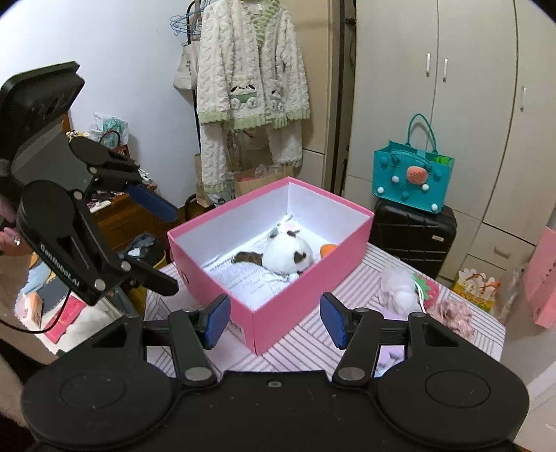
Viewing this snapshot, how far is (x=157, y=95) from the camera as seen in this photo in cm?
122.1

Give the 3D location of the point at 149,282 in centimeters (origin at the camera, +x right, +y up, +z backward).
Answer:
(-8.7, -2.9, -16.5)

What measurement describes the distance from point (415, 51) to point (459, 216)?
28.80 inches

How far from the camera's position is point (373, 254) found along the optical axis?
50.1 centimetres

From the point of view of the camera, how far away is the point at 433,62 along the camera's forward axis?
2.232 ft

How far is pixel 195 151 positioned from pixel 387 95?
4.047ft

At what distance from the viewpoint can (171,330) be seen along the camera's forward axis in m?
0.080

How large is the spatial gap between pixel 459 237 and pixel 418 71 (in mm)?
757

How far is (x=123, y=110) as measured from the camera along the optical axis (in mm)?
1116

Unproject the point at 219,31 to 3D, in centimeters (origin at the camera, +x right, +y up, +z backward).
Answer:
(-20.8, 80.7, -74.1)

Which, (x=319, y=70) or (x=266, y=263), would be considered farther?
(x=319, y=70)

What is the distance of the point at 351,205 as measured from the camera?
0.448 metres

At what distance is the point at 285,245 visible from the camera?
0.419 metres

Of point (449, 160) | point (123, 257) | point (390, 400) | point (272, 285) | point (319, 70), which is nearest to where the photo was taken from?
point (390, 400)

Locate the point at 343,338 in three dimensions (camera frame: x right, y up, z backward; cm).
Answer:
(2.7, -3.8, -9.4)

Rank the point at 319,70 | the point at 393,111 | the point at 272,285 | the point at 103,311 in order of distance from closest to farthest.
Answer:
1. the point at 272,285
2. the point at 103,311
3. the point at 393,111
4. the point at 319,70

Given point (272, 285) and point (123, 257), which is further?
point (272, 285)

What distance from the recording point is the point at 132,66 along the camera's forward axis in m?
1.011

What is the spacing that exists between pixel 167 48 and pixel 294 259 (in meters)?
1.463

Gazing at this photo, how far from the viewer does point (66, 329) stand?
55.3 centimetres

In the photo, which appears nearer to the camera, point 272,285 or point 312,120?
point 272,285

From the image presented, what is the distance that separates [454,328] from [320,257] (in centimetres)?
27.3

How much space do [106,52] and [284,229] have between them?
1.360 m
